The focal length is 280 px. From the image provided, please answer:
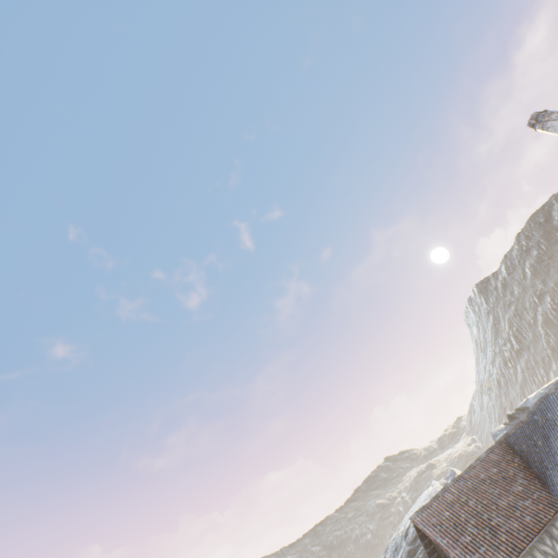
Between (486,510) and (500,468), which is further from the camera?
(500,468)

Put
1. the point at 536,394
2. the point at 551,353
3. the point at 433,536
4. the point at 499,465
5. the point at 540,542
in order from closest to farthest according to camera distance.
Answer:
the point at 540,542 → the point at 433,536 → the point at 499,465 → the point at 536,394 → the point at 551,353

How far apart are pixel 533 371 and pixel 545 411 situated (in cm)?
9060

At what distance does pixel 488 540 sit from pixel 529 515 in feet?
7.49

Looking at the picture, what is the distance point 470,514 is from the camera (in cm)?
1405

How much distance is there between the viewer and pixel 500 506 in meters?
13.8

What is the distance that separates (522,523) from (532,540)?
2.36 ft

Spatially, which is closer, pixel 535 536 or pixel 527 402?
pixel 535 536

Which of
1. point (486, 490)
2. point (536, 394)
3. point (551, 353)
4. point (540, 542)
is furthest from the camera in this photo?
point (551, 353)

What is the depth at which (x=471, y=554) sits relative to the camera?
12398 mm

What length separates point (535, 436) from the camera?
48.2ft

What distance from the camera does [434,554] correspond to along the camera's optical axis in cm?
1514

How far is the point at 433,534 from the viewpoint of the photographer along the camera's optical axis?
45.5ft

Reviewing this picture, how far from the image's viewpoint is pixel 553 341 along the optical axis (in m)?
75.1

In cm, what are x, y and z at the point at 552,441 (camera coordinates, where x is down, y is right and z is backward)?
(789, 1326, -1354)

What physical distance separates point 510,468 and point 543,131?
1713cm

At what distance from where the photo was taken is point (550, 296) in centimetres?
7944

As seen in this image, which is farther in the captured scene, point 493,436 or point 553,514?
point 493,436

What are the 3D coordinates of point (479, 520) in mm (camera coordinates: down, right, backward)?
(11768, 9775, -13570)

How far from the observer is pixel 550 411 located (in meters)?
13.7

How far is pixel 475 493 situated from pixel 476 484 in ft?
2.18

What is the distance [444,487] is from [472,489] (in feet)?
4.57

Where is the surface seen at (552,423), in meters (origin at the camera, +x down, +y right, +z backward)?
(7.03, 13.31, -13.59)
